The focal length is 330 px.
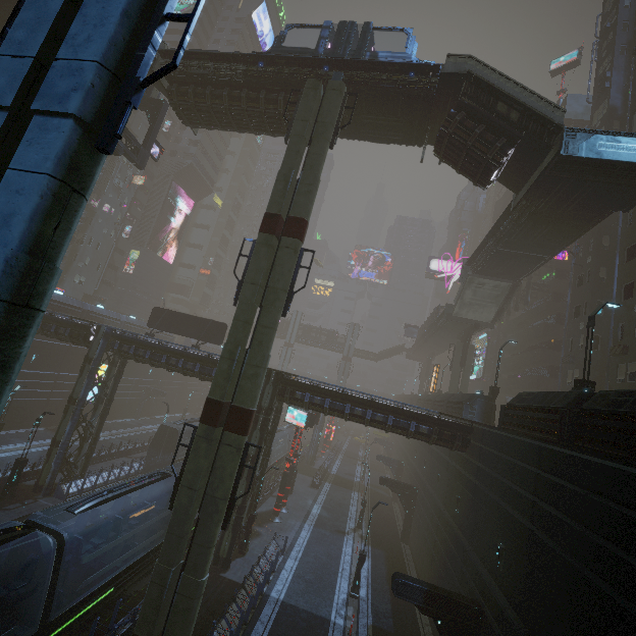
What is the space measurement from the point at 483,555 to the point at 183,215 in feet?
240

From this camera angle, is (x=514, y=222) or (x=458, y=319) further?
(x=458, y=319)

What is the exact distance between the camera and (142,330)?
156 ft

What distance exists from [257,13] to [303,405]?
8572 centimetres

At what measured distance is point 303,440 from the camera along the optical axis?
236ft

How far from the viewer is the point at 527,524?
1158 centimetres

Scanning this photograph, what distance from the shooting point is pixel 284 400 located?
70.3 feet

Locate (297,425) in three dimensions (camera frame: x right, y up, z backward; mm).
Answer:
(-1860, -9482, -28760)

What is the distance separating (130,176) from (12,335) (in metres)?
61.7

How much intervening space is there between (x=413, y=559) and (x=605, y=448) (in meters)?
24.3

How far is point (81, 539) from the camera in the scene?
12.4 meters

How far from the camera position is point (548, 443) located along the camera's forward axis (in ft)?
39.5

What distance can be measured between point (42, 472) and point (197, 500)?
17.0 metres

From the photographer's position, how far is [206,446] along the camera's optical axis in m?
13.7

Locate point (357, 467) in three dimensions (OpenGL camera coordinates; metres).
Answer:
(6.59, -25.24, -55.17)

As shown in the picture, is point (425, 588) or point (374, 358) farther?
point (374, 358)

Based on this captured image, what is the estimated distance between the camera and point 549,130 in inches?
649

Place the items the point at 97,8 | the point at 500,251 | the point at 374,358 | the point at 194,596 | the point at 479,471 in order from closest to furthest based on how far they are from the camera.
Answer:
1. the point at 97,8
2. the point at 194,596
3. the point at 479,471
4. the point at 500,251
5. the point at 374,358

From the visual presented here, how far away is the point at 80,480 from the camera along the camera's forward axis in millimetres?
24194

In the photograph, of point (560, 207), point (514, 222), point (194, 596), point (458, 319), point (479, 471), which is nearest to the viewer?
point (194, 596)

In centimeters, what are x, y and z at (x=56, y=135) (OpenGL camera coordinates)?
(-363, 254, -451)

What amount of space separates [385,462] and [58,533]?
3745cm

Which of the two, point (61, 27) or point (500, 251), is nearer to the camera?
point (61, 27)
